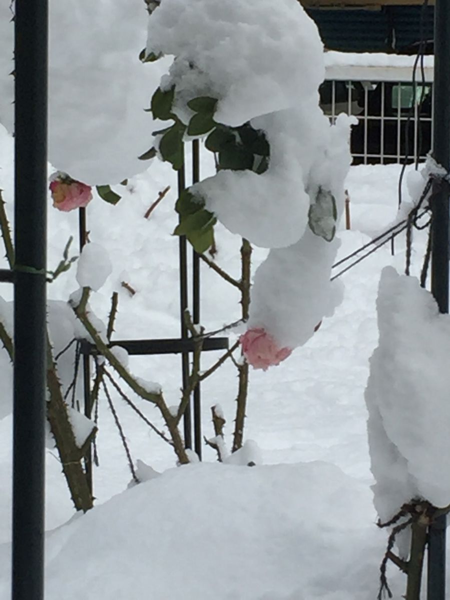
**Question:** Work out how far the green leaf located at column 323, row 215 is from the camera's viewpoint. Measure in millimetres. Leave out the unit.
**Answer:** 1705

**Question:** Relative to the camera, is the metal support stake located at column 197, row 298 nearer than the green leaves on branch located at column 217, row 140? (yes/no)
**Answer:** No

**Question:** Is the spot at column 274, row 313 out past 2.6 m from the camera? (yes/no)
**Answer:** No

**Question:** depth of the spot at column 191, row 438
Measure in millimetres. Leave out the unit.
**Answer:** 2676

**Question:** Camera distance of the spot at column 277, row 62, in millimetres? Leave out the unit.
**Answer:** 1640

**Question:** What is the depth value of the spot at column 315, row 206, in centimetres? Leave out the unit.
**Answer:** 170.8

